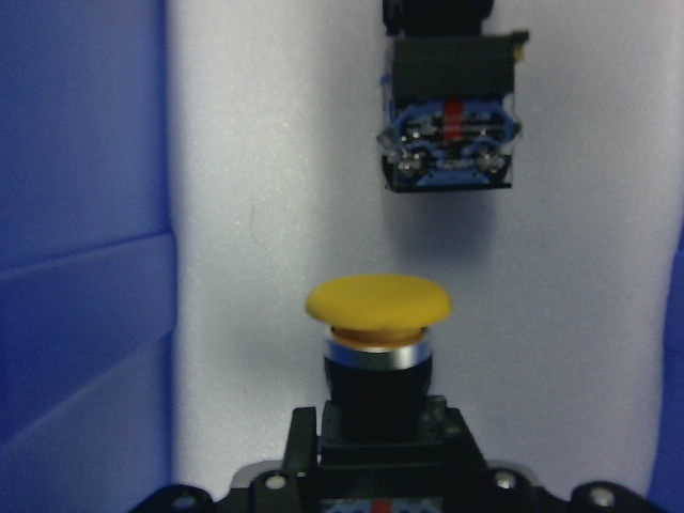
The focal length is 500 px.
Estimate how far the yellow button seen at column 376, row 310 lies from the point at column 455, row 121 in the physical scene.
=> About 6 cm.
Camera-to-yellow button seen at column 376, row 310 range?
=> About 14 cm.
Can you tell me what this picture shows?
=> A yellow mushroom-shaped push button with a black body sits near a black gripper, with a blue and black switch-like component farther up on a pale surface between blue walls.
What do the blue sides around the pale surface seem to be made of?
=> They look like smooth plastic.
